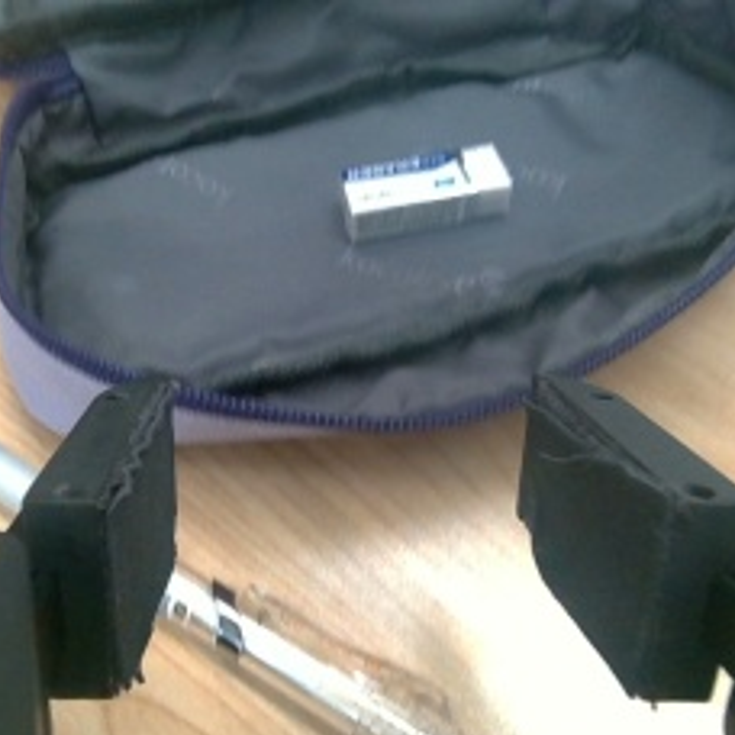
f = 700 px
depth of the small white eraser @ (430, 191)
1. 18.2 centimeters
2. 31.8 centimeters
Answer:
1. 18.2 centimeters
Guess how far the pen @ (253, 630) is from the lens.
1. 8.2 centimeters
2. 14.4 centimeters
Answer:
2. 14.4 centimeters
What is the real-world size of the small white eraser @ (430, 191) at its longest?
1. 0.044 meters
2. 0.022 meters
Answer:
1. 0.044 meters
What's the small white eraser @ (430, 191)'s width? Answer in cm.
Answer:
2.0 centimeters
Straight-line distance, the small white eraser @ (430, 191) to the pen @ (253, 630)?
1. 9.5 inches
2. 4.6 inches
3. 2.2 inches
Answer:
2. 4.6 inches
